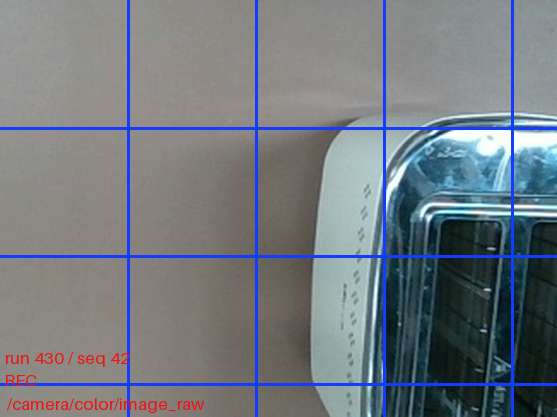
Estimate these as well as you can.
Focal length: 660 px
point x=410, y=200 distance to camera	0.38 m
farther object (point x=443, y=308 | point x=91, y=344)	point x=91, y=344
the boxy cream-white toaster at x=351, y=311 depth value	0.42 m
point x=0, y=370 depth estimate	0.53 m
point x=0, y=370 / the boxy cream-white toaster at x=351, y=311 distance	0.31 m
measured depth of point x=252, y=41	0.53 m
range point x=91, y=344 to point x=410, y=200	0.31 m
